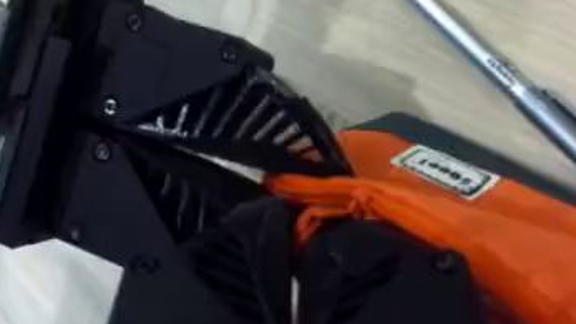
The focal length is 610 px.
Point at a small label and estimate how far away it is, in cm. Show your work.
Pixel: (447, 171)
Edges: (402, 154), (486, 189)
Size in pixels = √((486 - 402)² + (189 - 154)²) = 91 px
Physical size ≈ 3.4 cm
Distance from the camera = focal length × physical size / size in pixels = 610 × 3.4 / 91 = 22.8 cm
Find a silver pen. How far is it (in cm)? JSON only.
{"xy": [570, 130], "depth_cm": 24.0}
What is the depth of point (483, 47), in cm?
26.4
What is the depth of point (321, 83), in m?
0.317
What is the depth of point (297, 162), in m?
0.212
